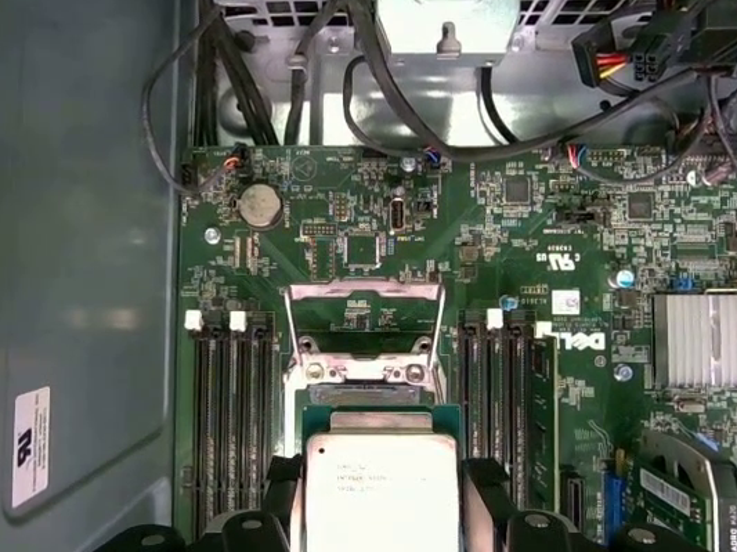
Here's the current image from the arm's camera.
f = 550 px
Prompt: How far does pixel (586,251) sit from the cpu at (382,505) in centimetres? Answer in JSON.
Response: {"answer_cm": 16.8}

Prompt: Depth reading at the cpu at (382,505) in centimetres? Answer in JSON.
Response: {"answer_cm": 14.8}

Prompt: Calculate the distance from pixel (407,320) to the green board at (527,213). I need it in centimetres. Answer in JSON.
Response: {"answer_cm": 7.7}

Prompt: Is the distance from the camera to pixel (273,90) greater than the distance to pixel (723,53)? Answer in JSON.
Response: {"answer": true}

Prompt: distance camera pixel (407,320)
I need it in centimetres. Answer in JSON.
Response: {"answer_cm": 26.1}

Prompt: Does the green board at (527,213) lie beyond 20 cm of the camera? Answer in JSON.
Response: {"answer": true}

Prompt: For this image, determine the depth of pixel (586,251). I need it in centimetres. Answer in JSON.
Response: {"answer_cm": 26.2}

